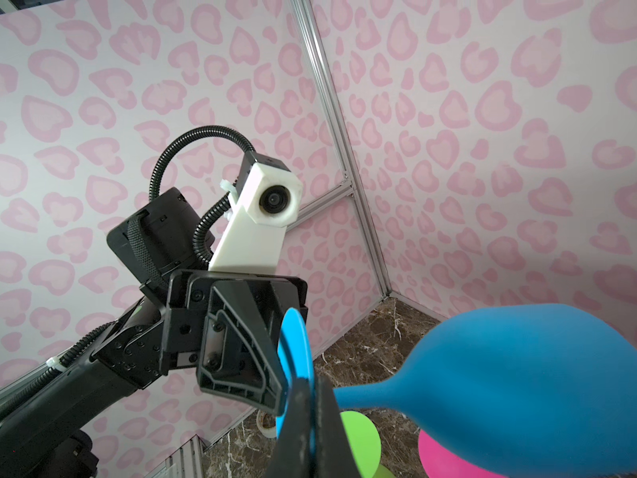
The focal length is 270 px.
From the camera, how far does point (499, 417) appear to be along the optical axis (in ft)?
0.37

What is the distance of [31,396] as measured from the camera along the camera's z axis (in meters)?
0.25

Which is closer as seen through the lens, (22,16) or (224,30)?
(22,16)

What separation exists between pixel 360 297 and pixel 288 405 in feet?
2.98

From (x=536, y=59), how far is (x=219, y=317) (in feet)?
1.68

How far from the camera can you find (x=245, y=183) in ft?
0.56

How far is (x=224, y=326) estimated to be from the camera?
0.17 m

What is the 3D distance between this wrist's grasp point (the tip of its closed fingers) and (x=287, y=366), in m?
0.03

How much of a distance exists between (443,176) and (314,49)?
0.44m

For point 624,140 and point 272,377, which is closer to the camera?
point 272,377

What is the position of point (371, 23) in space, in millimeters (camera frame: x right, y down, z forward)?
(108, -417, 558)

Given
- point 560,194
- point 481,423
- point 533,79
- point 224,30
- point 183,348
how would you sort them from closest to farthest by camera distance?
point 481,423 < point 183,348 < point 533,79 < point 560,194 < point 224,30

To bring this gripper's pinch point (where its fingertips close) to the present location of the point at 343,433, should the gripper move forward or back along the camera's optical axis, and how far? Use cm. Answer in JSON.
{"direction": "back", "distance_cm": 2.6}

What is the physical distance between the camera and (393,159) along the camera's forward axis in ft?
2.24

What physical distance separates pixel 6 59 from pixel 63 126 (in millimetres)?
118

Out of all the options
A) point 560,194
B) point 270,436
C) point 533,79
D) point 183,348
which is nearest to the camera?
point 183,348

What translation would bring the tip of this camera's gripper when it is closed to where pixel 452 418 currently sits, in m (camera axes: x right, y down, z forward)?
(0.063, 0.022, 0.024)

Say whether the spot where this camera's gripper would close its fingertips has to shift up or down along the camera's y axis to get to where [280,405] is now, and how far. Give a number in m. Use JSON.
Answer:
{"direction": "down", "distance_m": 0.019}

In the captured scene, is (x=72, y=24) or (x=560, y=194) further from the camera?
(x=72, y=24)

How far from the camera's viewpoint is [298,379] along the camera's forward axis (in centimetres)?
8.9

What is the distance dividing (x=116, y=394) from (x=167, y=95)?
1.837 feet

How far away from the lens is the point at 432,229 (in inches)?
26.94

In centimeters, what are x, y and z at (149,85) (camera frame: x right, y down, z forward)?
(-36.1, -30.7, 55.8)

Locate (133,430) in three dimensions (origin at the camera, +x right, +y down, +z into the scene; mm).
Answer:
(-471, 455, 659)

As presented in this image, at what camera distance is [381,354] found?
748 millimetres

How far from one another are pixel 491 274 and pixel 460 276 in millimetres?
82

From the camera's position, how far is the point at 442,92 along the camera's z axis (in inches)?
20.10
